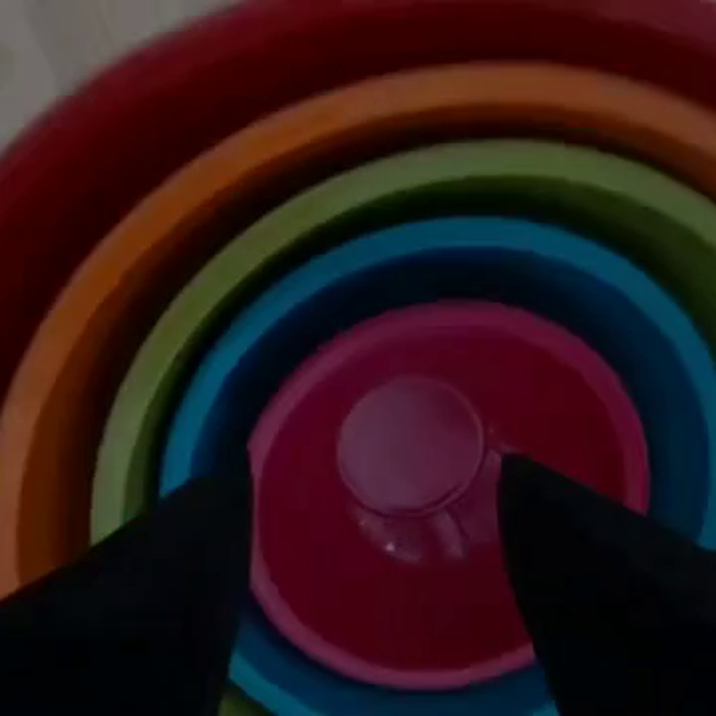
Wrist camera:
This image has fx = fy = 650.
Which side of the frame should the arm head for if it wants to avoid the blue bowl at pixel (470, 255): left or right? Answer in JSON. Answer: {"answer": "left"}
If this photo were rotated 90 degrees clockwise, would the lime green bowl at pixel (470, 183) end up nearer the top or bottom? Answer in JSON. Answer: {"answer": "bottom"}
